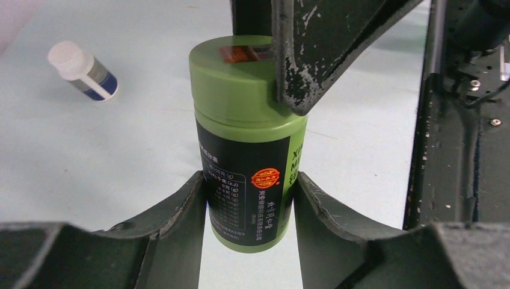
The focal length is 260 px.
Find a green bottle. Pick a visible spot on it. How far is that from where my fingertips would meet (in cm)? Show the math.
Where the fingertips would meet: at (254, 178), depth ≈ 14.9 cm
Green bottle: at (246, 150), depth ≈ 10.1 cm
Forward = object depth − fingertip depth = 10.1 − 14.9 = -4.8 cm
Right of the fingertips ≈ -0.2 cm
Down from the fingertips ≈ -1.7 cm
Straight-line distance = √(forward² + right² + down²) = √((-4.8)² + (-0.2)² + (-1.7)²) = 5.1 cm
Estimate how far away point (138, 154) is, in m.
0.368
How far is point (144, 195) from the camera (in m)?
0.346
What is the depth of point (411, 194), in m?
0.313
